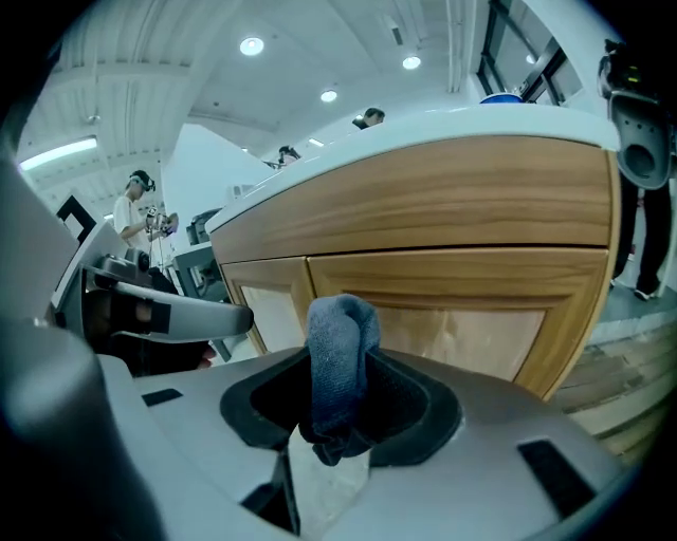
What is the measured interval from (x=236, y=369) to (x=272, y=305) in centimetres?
20.9

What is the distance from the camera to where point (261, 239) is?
19.7 centimetres

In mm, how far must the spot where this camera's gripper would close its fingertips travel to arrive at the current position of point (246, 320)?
71

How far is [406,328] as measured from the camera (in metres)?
0.142

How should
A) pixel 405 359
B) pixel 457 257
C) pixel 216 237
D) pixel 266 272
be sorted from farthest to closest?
pixel 216 237, pixel 266 272, pixel 457 257, pixel 405 359

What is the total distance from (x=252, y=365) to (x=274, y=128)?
6793mm

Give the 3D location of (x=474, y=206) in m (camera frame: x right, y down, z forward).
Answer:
(0.086, -0.041, 0.080)

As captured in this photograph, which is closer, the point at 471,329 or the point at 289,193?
the point at 471,329

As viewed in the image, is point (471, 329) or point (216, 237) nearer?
point (471, 329)

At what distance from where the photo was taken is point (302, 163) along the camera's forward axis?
0.133 metres

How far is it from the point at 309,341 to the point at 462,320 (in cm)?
12.3

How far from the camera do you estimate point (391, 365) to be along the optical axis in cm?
6.9

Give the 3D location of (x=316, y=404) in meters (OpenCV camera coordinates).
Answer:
(-0.014, 0.082, 0.080)

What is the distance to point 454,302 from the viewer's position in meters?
0.108

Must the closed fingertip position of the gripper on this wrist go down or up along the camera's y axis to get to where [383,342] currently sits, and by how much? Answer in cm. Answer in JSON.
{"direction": "down", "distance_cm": 2.6}

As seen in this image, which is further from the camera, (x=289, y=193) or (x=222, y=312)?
(x=289, y=193)

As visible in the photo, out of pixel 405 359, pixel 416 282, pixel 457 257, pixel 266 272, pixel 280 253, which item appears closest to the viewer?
pixel 405 359

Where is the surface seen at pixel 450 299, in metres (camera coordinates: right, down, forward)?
(0.085, 0.023, 0.109)

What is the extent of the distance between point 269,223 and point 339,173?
0.106 meters

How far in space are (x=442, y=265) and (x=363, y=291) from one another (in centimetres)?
7.0

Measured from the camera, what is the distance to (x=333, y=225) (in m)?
0.138

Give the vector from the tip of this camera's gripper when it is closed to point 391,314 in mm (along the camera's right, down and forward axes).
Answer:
(56, -11, 38)

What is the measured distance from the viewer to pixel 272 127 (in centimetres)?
411.8

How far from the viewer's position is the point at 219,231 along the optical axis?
26.1cm

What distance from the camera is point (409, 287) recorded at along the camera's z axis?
0.396ft

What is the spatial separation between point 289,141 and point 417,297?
685.3 cm

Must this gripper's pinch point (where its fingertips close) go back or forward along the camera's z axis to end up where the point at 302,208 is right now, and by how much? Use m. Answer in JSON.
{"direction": "forward", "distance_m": 0.042}
